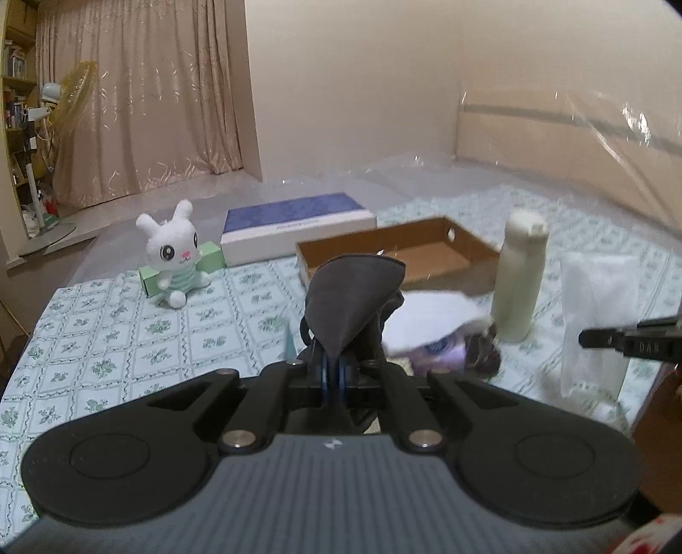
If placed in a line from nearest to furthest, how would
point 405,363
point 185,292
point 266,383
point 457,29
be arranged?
point 266,383
point 405,363
point 185,292
point 457,29

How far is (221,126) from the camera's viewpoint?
5.886 feet

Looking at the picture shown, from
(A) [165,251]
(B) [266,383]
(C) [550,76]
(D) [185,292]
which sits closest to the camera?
(B) [266,383]

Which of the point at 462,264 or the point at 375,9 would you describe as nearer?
the point at 462,264

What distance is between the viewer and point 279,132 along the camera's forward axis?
1363 mm

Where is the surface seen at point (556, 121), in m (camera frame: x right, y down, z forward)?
(1.055, -0.745, 1.145)

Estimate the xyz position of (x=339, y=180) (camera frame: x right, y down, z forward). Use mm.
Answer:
(-6, -407, 1307)

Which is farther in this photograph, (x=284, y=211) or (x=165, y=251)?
(x=284, y=211)

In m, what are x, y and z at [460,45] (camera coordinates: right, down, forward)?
(0.769, -1.455, 1.509)

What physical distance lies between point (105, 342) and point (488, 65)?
2095mm

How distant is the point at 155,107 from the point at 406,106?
62.37 inches

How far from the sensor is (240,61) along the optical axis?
4.200 ft

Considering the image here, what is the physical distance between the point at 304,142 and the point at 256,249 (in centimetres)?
95.4

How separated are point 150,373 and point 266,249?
1.237 ft

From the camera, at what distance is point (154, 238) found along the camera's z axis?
0.491m

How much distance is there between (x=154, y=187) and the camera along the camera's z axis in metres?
1.813

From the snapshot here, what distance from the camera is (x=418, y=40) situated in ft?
4.624

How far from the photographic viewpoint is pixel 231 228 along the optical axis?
0.731 m

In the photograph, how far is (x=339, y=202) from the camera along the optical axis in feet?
2.764

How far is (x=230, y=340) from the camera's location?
0.464 m

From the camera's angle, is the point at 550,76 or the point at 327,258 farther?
the point at 550,76

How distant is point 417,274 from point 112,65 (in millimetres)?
2260

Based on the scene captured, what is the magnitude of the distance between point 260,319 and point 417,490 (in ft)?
1.595
